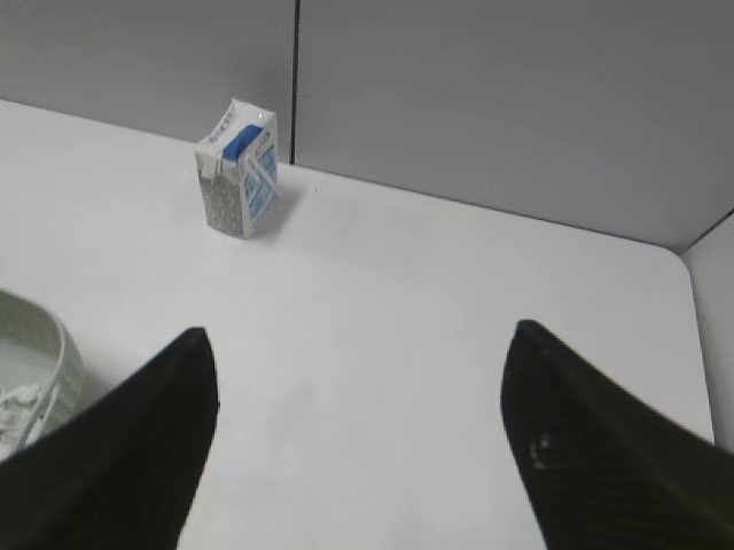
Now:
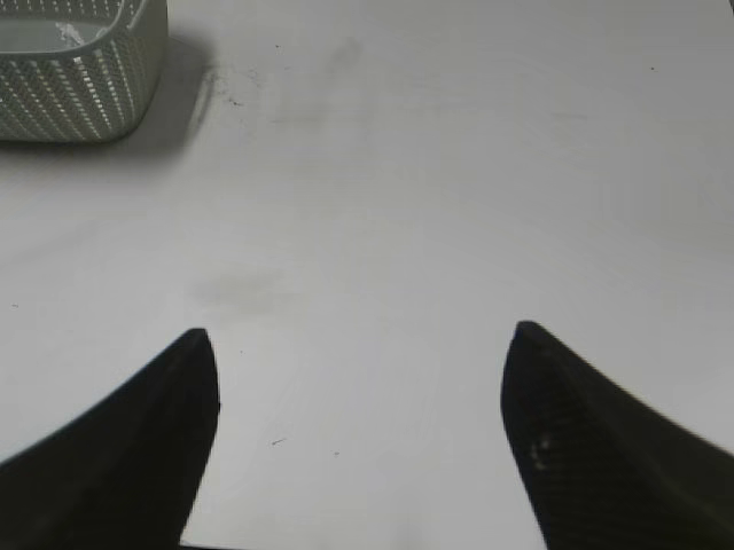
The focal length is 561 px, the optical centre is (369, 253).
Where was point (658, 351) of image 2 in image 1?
out of view
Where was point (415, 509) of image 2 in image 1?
out of view
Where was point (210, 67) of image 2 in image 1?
hidden
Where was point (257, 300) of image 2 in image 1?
out of view
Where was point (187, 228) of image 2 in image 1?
out of view
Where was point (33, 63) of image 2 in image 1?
out of view
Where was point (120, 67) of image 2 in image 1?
hidden
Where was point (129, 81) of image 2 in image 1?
hidden
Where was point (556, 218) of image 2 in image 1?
out of view
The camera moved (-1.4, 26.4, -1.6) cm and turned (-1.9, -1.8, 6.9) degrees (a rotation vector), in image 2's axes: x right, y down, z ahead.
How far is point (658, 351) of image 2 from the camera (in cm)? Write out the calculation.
Same point in image 1: out of view, so can't triangulate
Depth ≈ 32.7 cm
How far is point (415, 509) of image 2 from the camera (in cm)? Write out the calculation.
Same point in image 1: out of view, so can't triangulate
Depth ≈ 28.0 cm
